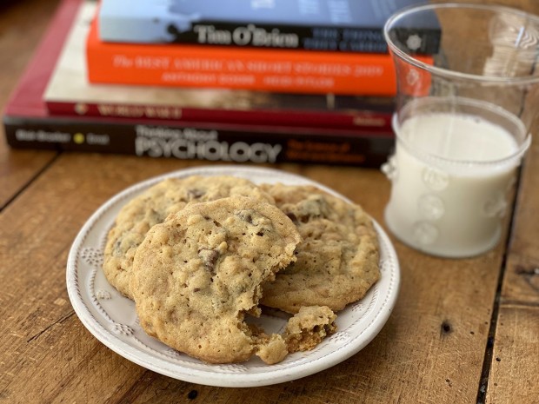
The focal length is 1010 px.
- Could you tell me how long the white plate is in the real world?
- 6.3 in
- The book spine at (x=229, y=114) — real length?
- 8.9 in
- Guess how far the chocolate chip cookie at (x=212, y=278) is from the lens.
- 19.4 in
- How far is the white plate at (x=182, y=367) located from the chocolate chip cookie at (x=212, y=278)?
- 1.8 in
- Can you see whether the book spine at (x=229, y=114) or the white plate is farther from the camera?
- the book spine
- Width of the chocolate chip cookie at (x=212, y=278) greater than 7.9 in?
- no
